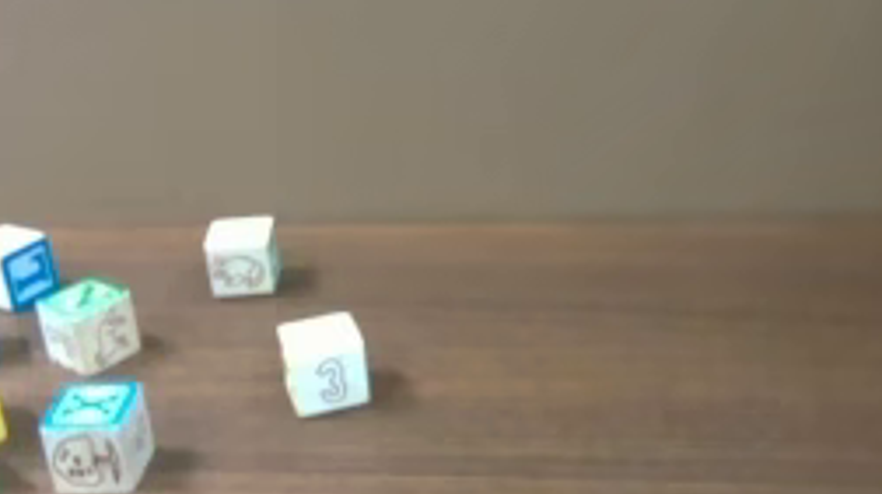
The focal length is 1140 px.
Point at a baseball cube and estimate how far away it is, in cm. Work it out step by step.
Pixel: (92, 418)
Opposite edges: (43, 437), (152, 437)
Size in pixels = 152 - 43 = 109 px
Actual size ≈ 3.8 cm
Distance = focal length * actual size / size in pixels = 1140 * 3.8 / 109 = 39.7 cm
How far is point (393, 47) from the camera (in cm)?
60.4
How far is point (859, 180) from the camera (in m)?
0.632
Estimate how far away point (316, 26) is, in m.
0.600
